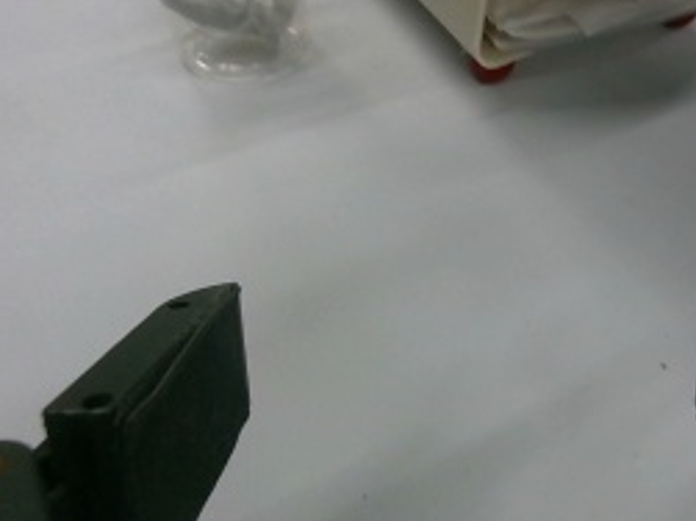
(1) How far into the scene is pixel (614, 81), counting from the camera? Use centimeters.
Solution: It's roughly 22.0 cm from the lens.
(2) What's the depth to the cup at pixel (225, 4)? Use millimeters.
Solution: 205 mm.
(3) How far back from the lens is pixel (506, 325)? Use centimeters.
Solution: Roughly 15.7 cm from the viewpoint.
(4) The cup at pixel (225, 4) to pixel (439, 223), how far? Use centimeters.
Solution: Estimated: 10.2 cm.
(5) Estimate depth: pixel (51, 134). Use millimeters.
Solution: That's 216 mm.
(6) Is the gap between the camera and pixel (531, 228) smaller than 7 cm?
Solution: no
